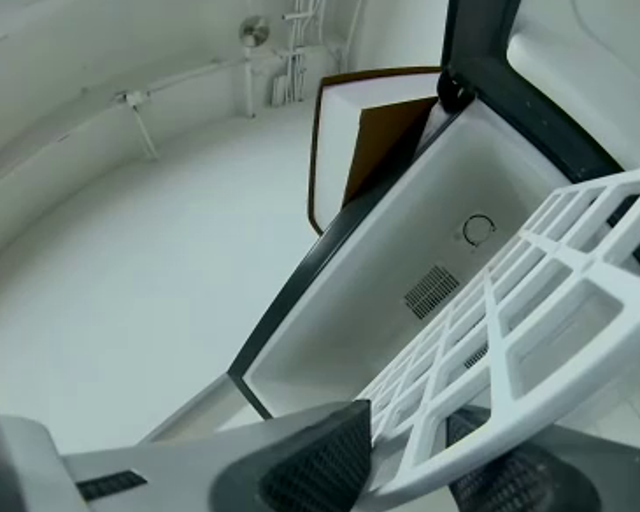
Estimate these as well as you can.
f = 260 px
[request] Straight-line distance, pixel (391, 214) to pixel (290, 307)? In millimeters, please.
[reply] 127
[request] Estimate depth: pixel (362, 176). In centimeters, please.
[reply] 19.3
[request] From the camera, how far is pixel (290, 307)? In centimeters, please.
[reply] 25.3
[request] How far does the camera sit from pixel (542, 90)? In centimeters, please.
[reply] 7.2
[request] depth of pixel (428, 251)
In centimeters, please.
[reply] 35.5
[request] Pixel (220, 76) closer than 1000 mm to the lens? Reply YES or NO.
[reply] NO
